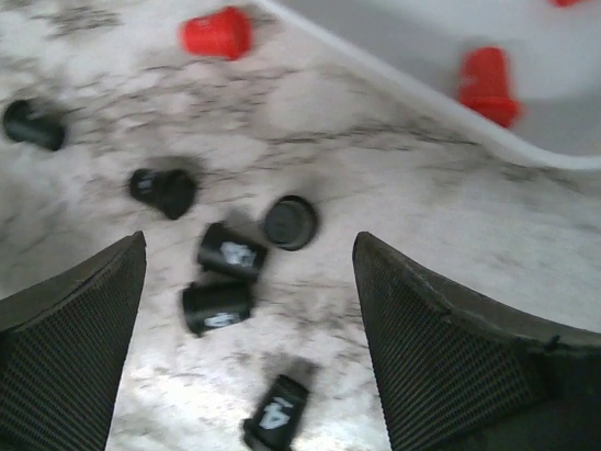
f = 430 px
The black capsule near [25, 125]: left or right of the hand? left
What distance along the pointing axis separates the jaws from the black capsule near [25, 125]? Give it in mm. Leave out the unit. 166
